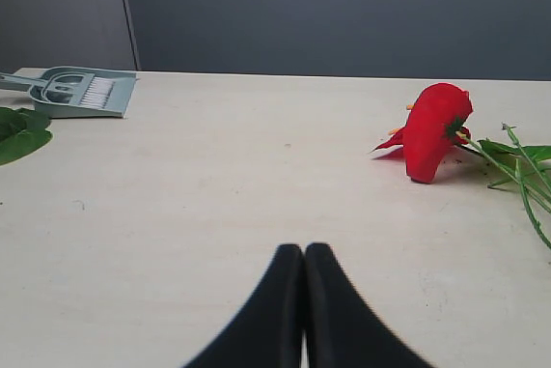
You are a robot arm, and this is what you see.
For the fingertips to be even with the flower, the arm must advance 30.4 cm.
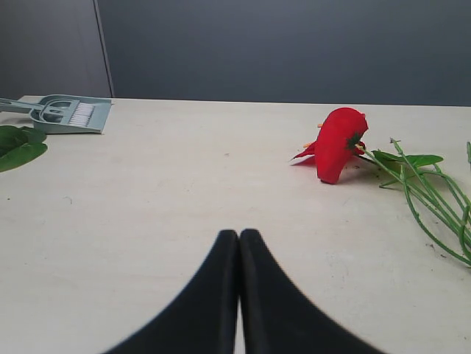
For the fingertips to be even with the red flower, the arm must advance 31.9 cm.
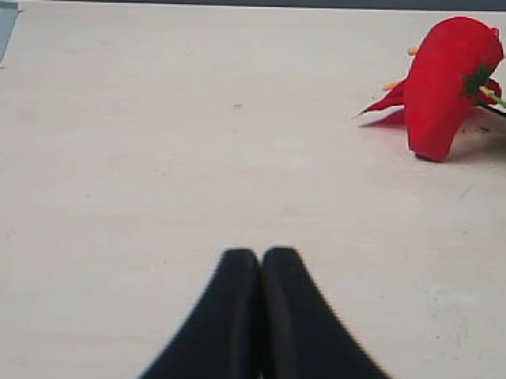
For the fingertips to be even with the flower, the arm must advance 30.2 cm.
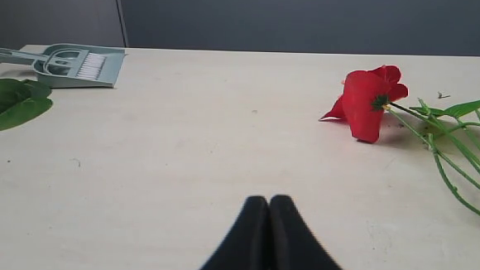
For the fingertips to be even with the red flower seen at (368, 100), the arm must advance 31.1 cm.
